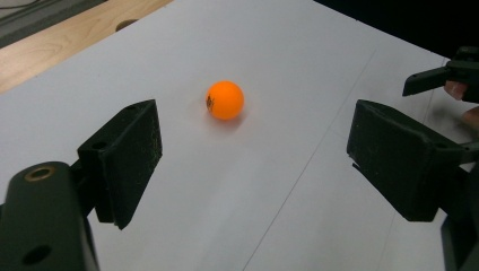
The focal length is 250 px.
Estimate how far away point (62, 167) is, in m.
0.067
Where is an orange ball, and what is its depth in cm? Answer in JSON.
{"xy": [225, 98], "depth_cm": 24.0}
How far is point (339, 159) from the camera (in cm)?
25.8
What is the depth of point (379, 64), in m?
0.359
